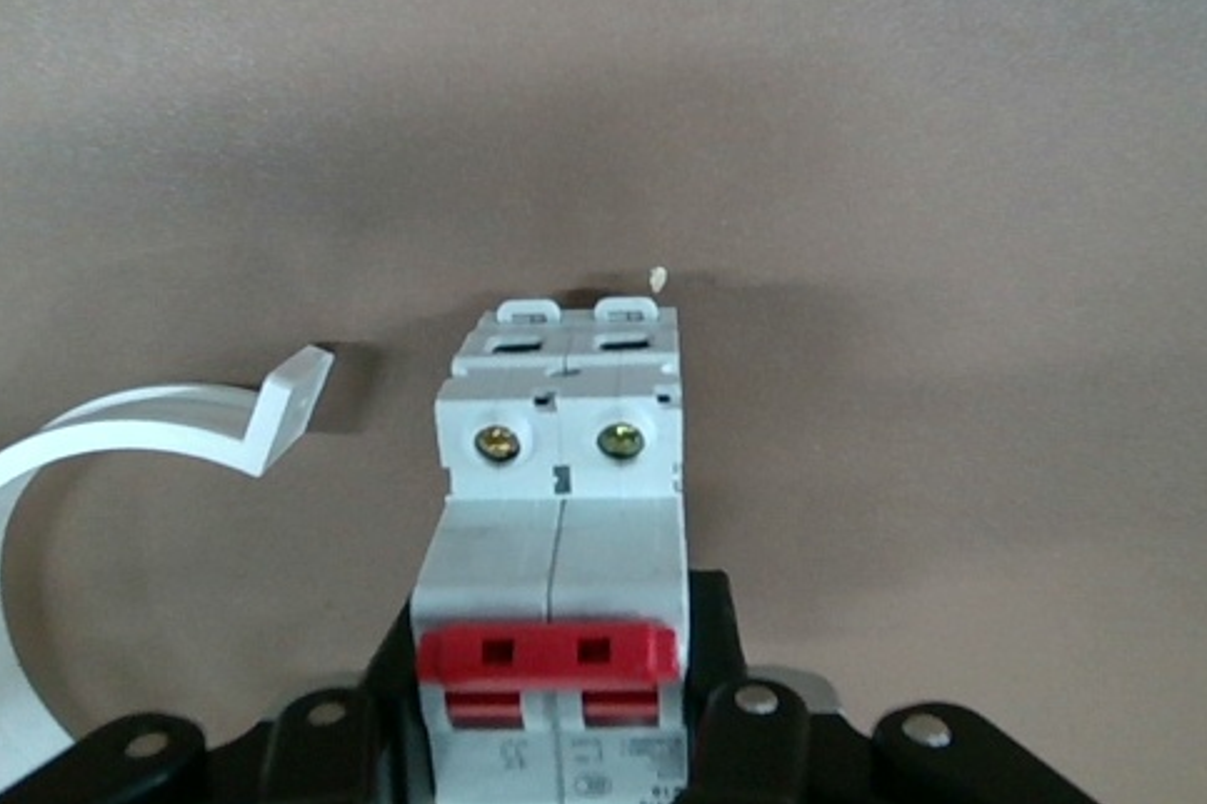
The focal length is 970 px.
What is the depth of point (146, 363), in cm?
20.3
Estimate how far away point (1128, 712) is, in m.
0.203
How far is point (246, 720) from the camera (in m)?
0.226
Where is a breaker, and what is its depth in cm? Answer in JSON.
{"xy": [553, 585], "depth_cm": 12.7}
